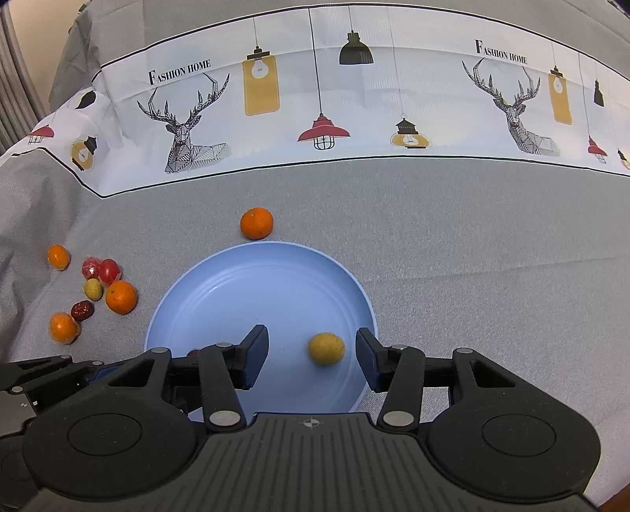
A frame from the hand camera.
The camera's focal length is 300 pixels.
1. Looking at the picture, what's the actual width of the yellow-green fruit at (327, 349)? Use a full sentence.
The estimated width of the yellow-green fruit at (327, 349) is 1.1in.
2. From the yellow-green fruit at (327, 349), how far is the plate at (291, 288)? Use a full sentence.
Going straight from the yellow-green fruit at (327, 349) to the plate at (291, 288) covers 3.0in.
3. Where along the depth axis is the yellow-green fruit at (327, 349), counting from the camera? Use a full sentence.
In this image, the depth of the yellow-green fruit at (327, 349) is roughly 8.5in.
4. What depth does the camera see the plate at? Use a full sentence.
The z-distance from the camera to the plate is 10.7in.
